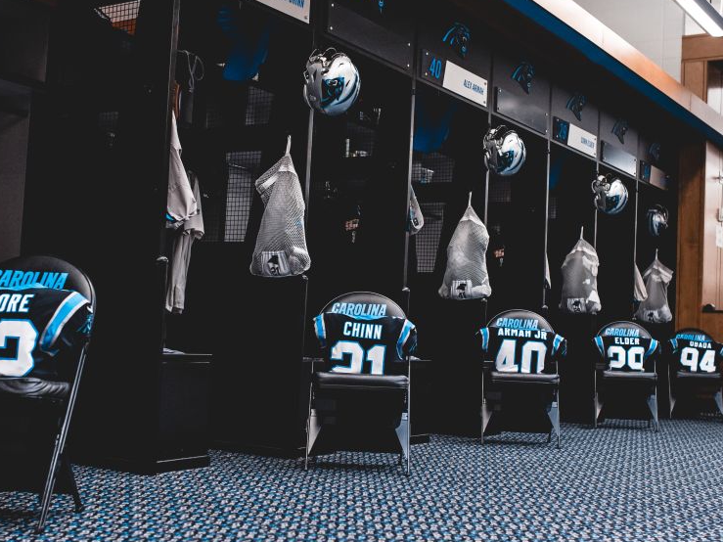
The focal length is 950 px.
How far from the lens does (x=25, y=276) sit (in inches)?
112

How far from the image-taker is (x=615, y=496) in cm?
378

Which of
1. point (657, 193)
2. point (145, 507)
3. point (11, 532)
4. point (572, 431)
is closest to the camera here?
point (11, 532)

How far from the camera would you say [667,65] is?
10.1 m

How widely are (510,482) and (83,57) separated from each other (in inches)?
103

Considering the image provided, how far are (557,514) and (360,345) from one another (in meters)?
1.26

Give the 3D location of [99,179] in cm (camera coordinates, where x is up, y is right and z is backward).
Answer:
(39, -111, -394)

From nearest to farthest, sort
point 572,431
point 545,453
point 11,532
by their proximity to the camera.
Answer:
point 11,532
point 545,453
point 572,431

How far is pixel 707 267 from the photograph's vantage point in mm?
9540

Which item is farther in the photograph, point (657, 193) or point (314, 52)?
point (657, 193)

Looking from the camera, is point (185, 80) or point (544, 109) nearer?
point (185, 80)

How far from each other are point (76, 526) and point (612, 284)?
22.2 feet

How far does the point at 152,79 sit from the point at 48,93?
76 cm

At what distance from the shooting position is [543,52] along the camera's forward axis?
686cm

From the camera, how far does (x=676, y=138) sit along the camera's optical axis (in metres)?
9.72

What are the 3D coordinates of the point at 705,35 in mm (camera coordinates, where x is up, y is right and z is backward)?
(2393, 3488, -9786)

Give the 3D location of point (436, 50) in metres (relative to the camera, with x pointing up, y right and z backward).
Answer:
(1.32, 0.45, -5.68)

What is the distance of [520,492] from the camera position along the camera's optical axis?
3.75 meters

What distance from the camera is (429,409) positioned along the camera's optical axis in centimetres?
594

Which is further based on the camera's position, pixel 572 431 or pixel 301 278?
pixel 572 431

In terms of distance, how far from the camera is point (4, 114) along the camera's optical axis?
454cm

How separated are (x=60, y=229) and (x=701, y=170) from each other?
7388mm

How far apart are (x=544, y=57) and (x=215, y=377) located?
3687 millimetres
